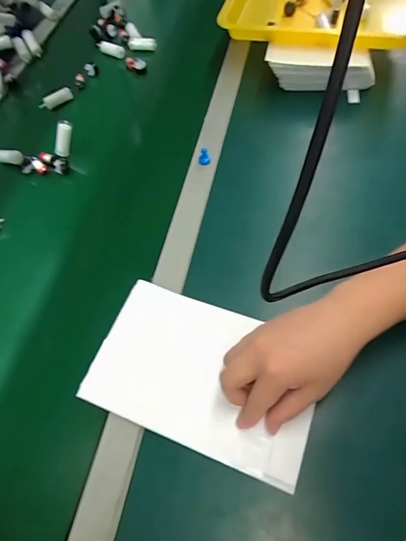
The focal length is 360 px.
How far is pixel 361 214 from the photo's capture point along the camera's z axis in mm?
1005

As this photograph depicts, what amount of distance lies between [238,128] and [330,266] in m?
0.628

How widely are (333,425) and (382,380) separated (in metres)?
0.069

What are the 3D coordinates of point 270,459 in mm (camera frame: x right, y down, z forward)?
(66, 183, 355)

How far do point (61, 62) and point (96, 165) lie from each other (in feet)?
0.829

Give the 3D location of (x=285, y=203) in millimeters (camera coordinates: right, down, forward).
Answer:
(157, -127, 693)

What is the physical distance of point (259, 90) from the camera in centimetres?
62.3

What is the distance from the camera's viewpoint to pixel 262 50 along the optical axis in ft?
2.127

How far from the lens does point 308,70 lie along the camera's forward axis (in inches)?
23.10

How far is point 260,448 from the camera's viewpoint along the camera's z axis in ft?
1.178

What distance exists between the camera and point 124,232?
2.568ft

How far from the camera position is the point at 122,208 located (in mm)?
774

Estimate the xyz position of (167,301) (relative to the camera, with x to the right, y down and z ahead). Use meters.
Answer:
(-0.042, 0.037, 0.434)

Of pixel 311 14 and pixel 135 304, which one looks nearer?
pixel 135 304

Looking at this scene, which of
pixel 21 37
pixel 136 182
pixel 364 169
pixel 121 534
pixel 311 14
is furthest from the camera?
pixel 136 182

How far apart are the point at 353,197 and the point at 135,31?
0.658m

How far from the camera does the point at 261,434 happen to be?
0.364 meters

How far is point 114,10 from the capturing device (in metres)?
0.823

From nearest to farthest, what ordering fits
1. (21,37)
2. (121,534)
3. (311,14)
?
1. (121,534)
2. (311,14)
3. (21,37)

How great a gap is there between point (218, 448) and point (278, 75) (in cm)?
56.2

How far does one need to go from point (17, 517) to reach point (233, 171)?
0.583 metres

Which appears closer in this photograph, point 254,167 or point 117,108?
point 254,167

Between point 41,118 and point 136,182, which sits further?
point 136,182
